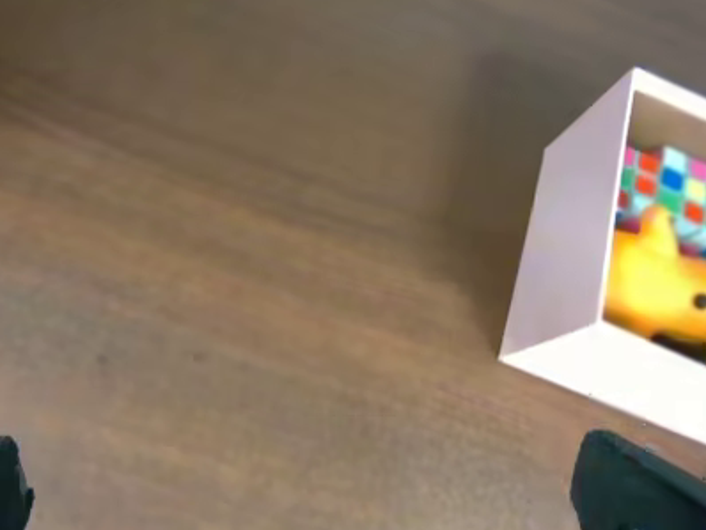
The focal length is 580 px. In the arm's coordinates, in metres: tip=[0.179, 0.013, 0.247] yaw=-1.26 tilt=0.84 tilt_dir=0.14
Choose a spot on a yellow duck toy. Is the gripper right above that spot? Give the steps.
Yellow duck toy: at (678, 296)
Spot straight below the gripper: (221, 477)
Offset right in the picture ≈ 0.276 m
Offset up in the picture ≈ 0.109 m
Picture right, in the arm's axes = (cos(yaw), sin(yaw)) = (cos(-1.26), sin(-1.26)) = (0.306, -0.952)
Picture up, in the arm's axes = (-sin(yaw), cos(yaw)) = (0.952, 0.306)
Move = offset right × picture right + offset up × picture up = 0.276 × (0.306, -0.952) + 0.109 × (0.952, 0.306) = (0.188, -0.229) m
Goal = tip + move = (0.179, 0.013) + (0.188, -0.229) = (0.367, -0.216) m
Length of the move = √(0.188² + (-0.229)²) = 0.296 m
Lined up (within 0.02 m)? 0.296 ≥ 0.02, so no
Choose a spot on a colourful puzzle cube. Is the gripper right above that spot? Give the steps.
Colourful puzzle cube: at (669, 179)
Spot straight below the gripper: (221, 477)
Offset right in the picture ≈ 0.294 m
Offset up in the picture ≈ 0.195 m
Picture right, in the arm's axes = (cos(yaw), sin(yaw)) = (cos(-1.26), sin(-1.26)) = (0.306, -0.952)
Picture up, in the arm's axes = (-sin(yaw), cos(yaw)) = (0.952, 0.306)
Move = offset right × picture right + offset up × picture up = 0.294 × (0.306, -0.952) + 0.195 × (0.952, 0.306) = (0.276, -0.220) m
Goal = tip + move = (0.179, 0.013) + (0.276, -0.220) = (0.455, -0.207) m
Length of the move = √(0.276² + (-0.220)²) = 0.353 m
Lined up (within 0.02 m)? 0.353 ≥ 0.02, so no
